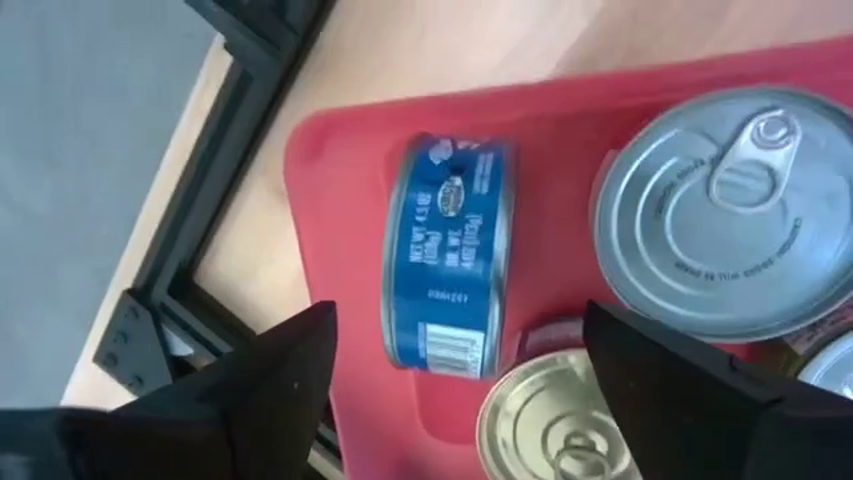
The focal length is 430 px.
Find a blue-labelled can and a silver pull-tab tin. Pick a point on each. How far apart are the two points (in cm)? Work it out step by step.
Blue-labelled can: pixel (447, 254), depth ≈ 12.6 cm
Silver pull-tab tin: pixel (721, 212), depth ≈ 14.8 cm
Difference in the image plane ≈ 9.7 cm
Depth difference = 14.8 - 12.6 = 2.2 cm
Distance = sqrt(difference in the image plane^2 + depth difference^2) = sqrt(9.7^2 + 2.2^2) = 9.9 cm
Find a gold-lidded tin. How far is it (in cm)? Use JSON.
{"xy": [567, 414], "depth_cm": 17.0}
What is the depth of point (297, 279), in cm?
23.9
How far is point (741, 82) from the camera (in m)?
0.162
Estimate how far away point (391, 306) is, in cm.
13.2
